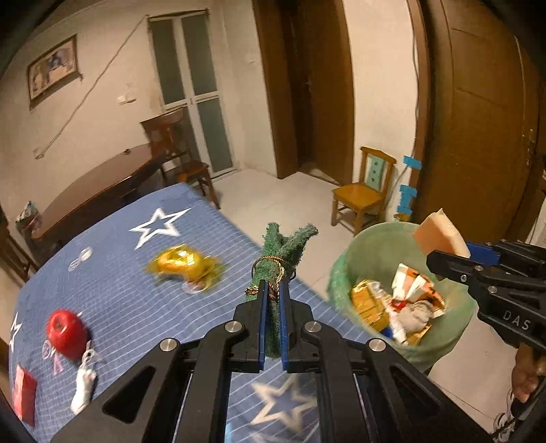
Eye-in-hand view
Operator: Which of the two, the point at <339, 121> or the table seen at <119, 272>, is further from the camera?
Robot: The point at <339, 121>
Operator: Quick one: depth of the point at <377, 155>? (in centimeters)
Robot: 112.6 centimeters
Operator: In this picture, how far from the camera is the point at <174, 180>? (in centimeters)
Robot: 142.7 centimeters
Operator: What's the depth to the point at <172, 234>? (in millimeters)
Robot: 374 millimeters
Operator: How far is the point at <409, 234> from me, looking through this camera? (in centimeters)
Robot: 33.1 centimeters
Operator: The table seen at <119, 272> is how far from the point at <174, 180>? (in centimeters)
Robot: 129.9 centimeters
